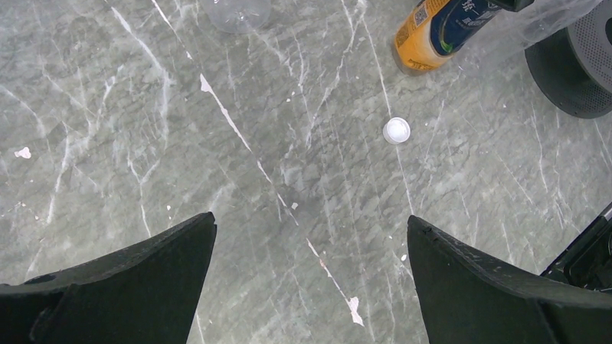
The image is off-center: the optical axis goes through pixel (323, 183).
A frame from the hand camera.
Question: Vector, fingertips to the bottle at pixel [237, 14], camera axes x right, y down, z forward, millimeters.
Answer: (-93, -212, 229)

